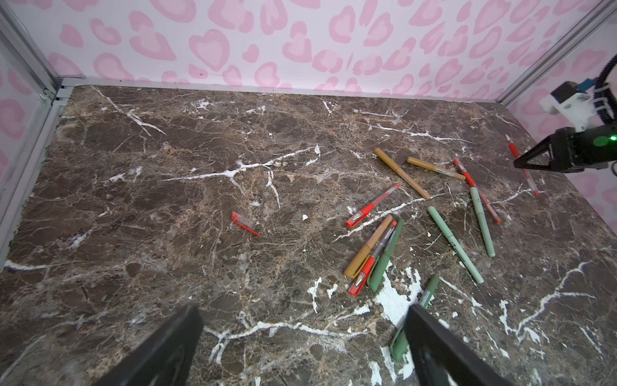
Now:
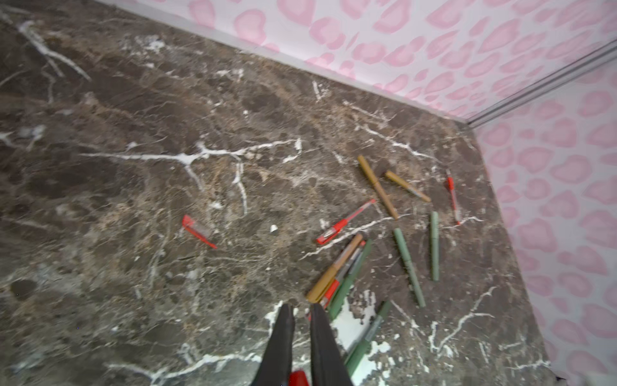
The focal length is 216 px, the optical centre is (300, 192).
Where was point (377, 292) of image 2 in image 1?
[421, 270]
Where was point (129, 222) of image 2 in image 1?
[195, 221]
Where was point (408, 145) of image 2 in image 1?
[427, 133]
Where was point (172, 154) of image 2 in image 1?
[220, 171]
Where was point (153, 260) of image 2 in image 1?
[213, 247]
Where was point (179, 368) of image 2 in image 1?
[239, 331]
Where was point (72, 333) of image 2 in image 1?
[162, 300]
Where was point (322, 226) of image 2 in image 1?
[350, 212]
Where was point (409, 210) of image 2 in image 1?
[442, 190]
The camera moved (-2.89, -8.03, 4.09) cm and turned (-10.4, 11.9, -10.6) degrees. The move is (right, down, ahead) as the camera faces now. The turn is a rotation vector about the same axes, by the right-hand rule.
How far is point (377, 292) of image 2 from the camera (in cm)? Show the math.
Same point in image 1: (421, 270)
Lens distortion: small, but non-square pixels can throw off triangulation
Depth by eye ~ 36.5 cm
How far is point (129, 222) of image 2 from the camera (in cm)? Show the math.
Same point in image 1: (195, 221)
Lens distortion: small
Without the rotation = (195, 221) rotated by (10.4, -11.9, 10.6) degrees = (132, 156)
Disparity in y = 156 - 222 = -66 px
Pixels from centre = 156 - 192 = -36 px
Depth = (focal length * move down - pixels from centre * move ahead) / disparity = (216 * (-8.03) - (-36) * 4.09) / (-66) = (-1734.48 - (-147.24)) / (-66) = -1587.24 / (-66) = 24.0 cm
